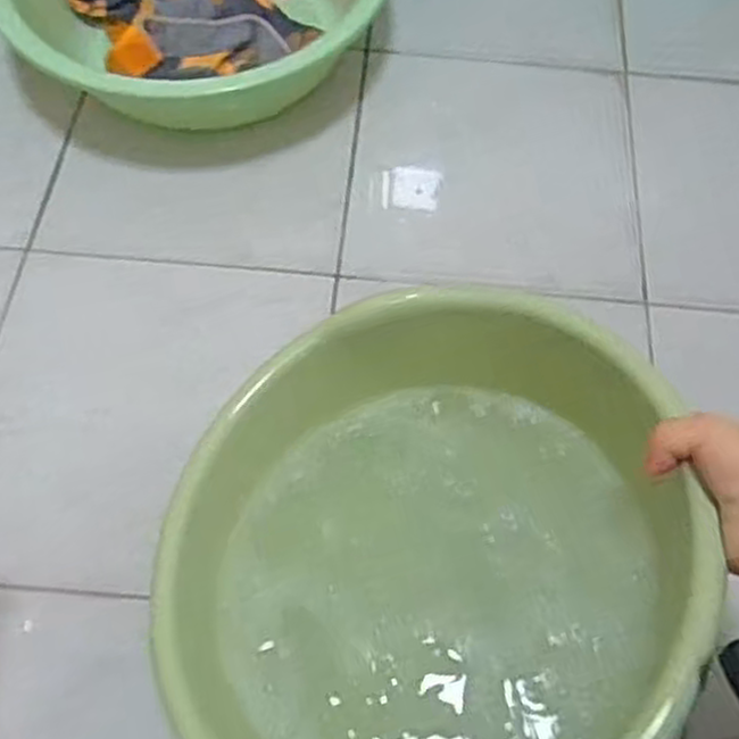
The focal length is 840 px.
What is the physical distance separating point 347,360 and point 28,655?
33.8 centimetres

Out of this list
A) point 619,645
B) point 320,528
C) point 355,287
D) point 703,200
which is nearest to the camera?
point 619,645

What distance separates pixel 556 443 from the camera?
0.662m

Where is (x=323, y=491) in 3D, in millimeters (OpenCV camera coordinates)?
(-32, 87, 643)

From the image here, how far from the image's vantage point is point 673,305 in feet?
2.665

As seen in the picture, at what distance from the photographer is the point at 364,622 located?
0.608 meters

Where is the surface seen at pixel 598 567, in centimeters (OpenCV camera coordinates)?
(15.9, 13.4, 59.8)

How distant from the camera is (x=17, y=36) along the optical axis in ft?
2.618

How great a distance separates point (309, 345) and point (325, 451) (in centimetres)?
8.2

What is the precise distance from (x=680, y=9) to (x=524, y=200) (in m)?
0.418

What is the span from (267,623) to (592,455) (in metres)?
0.262

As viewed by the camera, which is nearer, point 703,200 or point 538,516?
point 538,516

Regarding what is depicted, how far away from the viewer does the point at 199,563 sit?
0.596 m

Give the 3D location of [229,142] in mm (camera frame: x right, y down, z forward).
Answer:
(-157, -256, 925)

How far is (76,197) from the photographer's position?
0.880 meters

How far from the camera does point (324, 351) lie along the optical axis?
0.643 metres

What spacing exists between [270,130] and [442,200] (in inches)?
8.70

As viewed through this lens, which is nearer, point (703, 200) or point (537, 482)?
point (537, 482)

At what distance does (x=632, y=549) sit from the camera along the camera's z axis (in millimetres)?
597

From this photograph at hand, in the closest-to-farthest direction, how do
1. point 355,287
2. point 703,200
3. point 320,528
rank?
point 320,528 < point 355,287 < point 703,200

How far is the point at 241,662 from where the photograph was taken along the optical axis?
590mm

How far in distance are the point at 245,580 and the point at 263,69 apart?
21.16 inches
